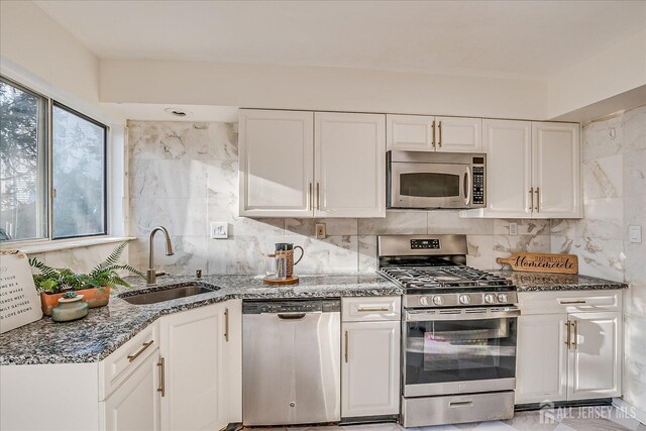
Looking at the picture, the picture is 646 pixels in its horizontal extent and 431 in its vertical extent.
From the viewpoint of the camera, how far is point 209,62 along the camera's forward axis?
7.23 feet

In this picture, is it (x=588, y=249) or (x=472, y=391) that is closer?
(x=472, y=391)

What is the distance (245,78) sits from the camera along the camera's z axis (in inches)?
88.0

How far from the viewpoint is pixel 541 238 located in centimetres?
285

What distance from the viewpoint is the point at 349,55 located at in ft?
6.94

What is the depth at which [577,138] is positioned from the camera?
2.54 m

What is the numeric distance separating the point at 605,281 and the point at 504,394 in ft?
3.61

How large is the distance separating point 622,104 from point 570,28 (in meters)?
0.74

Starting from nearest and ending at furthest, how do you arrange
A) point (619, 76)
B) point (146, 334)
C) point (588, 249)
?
point (146, 334)
point (619, 76)
point (588, 249)

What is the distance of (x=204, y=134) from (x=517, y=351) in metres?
2.68

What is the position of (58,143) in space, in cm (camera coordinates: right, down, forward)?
(-155, -42, 196)

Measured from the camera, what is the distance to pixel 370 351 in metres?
2.06

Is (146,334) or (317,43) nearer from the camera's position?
(146,334)

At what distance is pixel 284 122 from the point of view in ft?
7.48

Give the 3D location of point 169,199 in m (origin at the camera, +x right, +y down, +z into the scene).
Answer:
(-1.18, -0.12, 2.57)

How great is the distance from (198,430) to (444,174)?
7.23 ft

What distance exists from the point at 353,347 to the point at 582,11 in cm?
216

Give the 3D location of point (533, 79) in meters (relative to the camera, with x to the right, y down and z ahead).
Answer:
(1.53, -0.99, 2.44)

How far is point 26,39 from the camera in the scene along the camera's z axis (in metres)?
1.54

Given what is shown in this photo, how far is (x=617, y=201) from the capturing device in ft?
7.63

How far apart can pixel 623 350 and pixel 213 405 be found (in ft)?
8.84

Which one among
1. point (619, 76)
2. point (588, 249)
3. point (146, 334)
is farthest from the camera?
point (588, 249)

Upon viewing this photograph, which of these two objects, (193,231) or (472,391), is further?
(193,231)
